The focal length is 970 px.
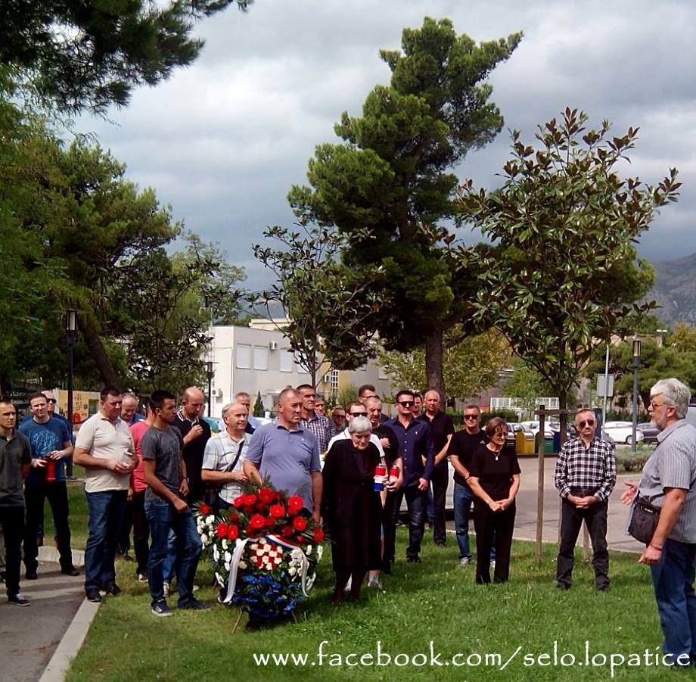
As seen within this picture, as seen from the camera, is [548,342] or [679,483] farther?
[548,342]

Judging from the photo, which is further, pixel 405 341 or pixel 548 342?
pixel 405 341

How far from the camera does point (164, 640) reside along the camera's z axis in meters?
7.73

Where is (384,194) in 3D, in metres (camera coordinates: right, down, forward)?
(1.27, -5.07, 33.66)

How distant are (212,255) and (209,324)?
883 inches

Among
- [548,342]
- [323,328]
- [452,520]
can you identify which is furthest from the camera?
[323,328]

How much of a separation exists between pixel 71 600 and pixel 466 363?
152 feet

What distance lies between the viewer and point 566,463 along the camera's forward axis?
9875 millimetres

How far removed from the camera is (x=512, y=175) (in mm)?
11531

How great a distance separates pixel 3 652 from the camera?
7504 mm

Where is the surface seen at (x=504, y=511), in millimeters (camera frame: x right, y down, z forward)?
(1592, 1735, 9930)

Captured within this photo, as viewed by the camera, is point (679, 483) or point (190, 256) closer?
point (679, 483)

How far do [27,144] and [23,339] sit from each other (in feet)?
25.9

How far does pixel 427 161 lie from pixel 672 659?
29890mm

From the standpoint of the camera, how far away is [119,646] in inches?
297

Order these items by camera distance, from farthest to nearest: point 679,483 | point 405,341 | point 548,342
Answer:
point 405,341 → point 548,342 → point 679,483

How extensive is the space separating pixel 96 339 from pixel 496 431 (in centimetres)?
1908

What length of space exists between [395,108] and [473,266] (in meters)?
22.6

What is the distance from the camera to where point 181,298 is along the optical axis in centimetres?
5031

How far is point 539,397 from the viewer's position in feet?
192

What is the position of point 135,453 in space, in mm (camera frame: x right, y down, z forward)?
(-2224, 1173, 10211)

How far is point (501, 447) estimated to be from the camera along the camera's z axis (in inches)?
400

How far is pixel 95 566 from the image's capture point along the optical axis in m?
9.45
